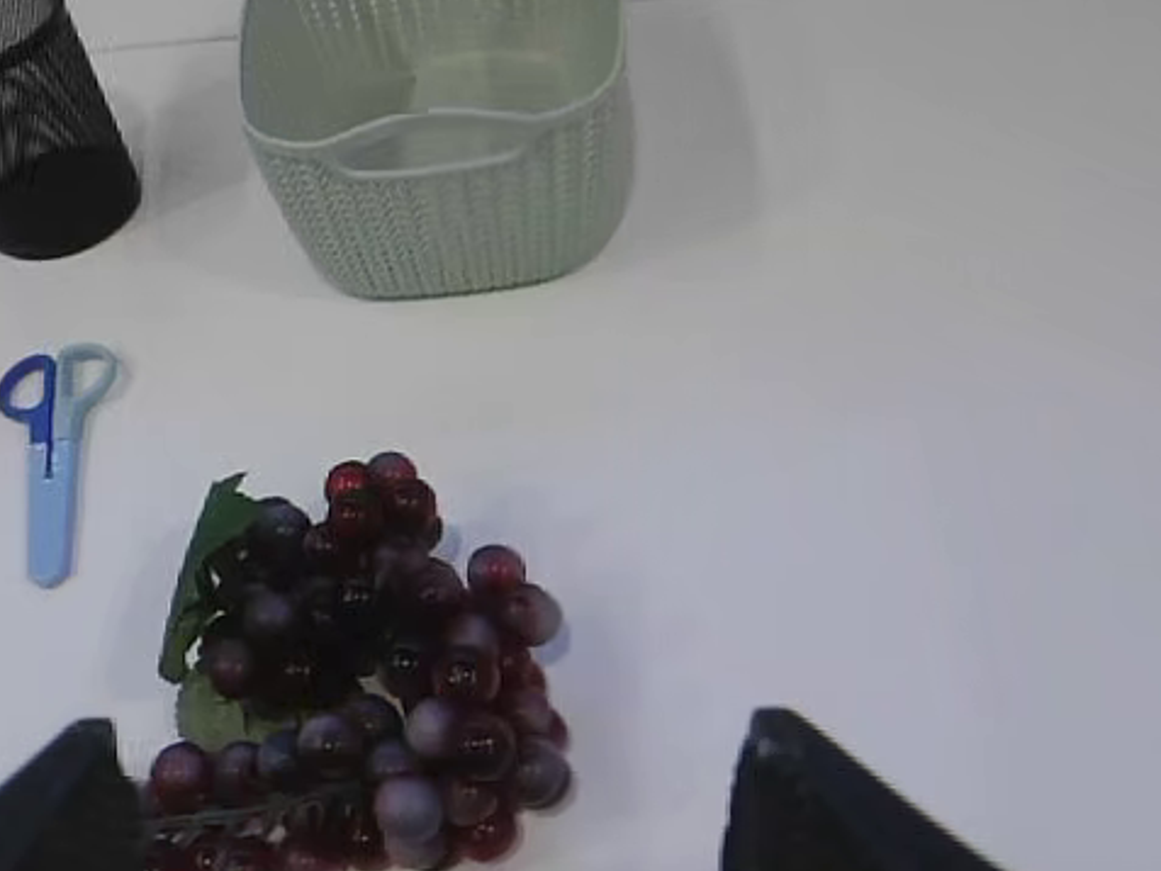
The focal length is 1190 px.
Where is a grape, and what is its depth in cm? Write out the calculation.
Location: (529, 614)
Edge pixels: (509, 594), (552, 637)
Apparent size = √((552 - 509)² + (637 - 594)²) = 61 px
Real size ≈ 1.9 cm
Depth = focal length × real size / apparent size = 1190 × 1.9 / 61 = 37.1 cm
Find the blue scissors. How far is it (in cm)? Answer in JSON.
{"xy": [64, 407], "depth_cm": 49.8}
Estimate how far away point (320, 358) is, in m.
0.502
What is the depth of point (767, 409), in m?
0.449
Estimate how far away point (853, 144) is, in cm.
53.4
